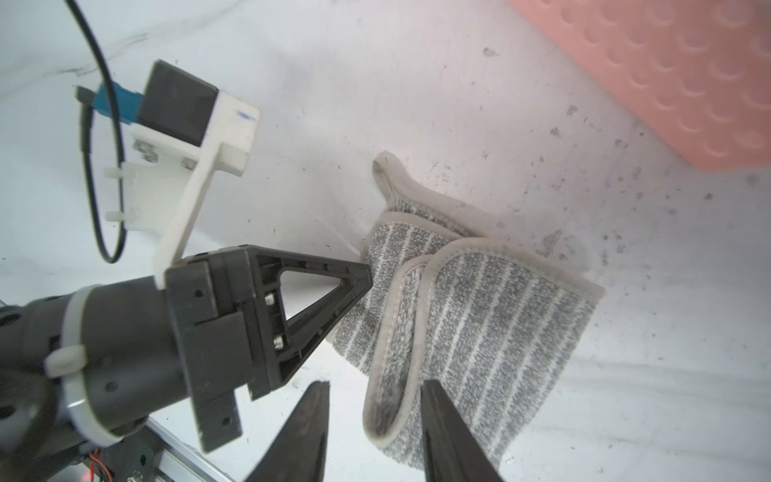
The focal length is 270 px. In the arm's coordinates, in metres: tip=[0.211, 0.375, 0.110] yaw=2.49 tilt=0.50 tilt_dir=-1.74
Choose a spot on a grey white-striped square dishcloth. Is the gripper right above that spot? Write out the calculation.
Grey white-striped square dishcloth: at (480, 316)
Going straight down, the gripper lands at: (407, 326)
Error right in the image: about 0.043 m
Error up in the image: about 0.009 m
Image right, in the arm's axes = (cos(yaw), sin(yaw)) = (cos(2.49), sin(2.49)) = (-0.795, 0.606)
Image up, in the arm's axes = (-sin(yaw), cos(yaw)) = (-0.606, -0.795)
Move = error right * image right + error up * image up = 0.043 * (-0.795, 0.606) + 0.009 * (-0.606, -0.795) = (-0.040, 0.019) m
New position = tip + move = (0.211, 0.375) + (-0.040, 0.019) = (0.171, 0.394) m
Length of the move = sqrt((-0.040)^2 + 0.019^2) = 0.044 m
Lined up (within 0.02 m)? 0.044 >= 0.02, so no
